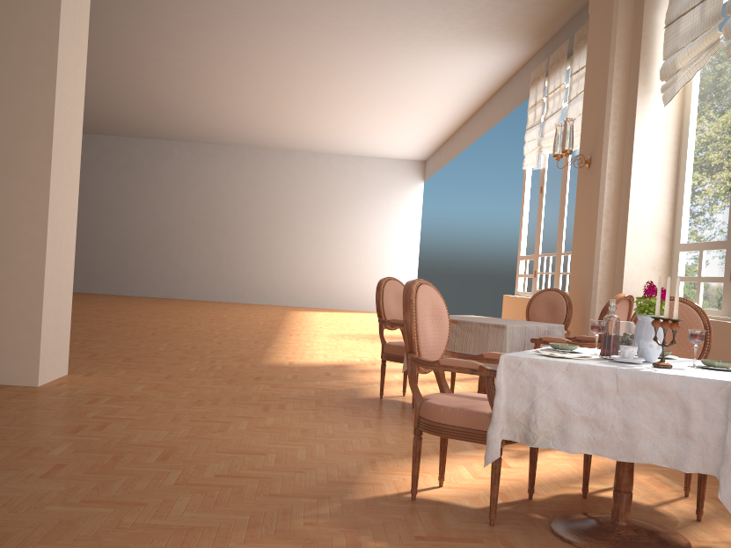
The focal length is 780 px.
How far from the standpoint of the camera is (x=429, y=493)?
3.37m

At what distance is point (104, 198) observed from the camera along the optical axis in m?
19.8

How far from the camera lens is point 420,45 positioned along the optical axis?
10344 mm

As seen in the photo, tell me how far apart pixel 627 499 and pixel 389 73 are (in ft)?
32.1

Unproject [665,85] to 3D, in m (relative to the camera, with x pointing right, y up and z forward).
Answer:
(2.14, 1.34, 5.61)

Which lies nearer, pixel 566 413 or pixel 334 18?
pixel 566 413

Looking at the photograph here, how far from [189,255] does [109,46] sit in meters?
8.99

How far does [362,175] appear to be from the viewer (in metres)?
20.2

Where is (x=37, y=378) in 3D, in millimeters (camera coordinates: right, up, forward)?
(-2278, -727, 5404)

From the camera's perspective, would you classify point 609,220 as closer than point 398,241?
Yes

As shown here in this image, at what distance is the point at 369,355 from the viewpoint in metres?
9.04

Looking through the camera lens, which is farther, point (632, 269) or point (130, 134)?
point (130, 134)

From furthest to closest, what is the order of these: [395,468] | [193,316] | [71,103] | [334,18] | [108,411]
[193,316] > [334,18] > [71,103] > [108,411] > [395,468]

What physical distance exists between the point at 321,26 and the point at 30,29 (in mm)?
5001

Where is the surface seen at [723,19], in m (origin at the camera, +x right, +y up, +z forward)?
(2.22, 1.58, 4.88)

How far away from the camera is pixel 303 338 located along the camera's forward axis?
35.4 ft

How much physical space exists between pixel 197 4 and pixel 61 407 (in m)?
6.13

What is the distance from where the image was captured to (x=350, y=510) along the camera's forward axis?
3.05 meters

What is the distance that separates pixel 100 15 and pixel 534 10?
5417 millimetres

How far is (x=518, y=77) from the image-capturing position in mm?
11156

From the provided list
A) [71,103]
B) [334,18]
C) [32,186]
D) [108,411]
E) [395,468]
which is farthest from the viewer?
[334,18]

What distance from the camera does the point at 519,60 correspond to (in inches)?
422

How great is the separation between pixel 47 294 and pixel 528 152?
20.6 feet
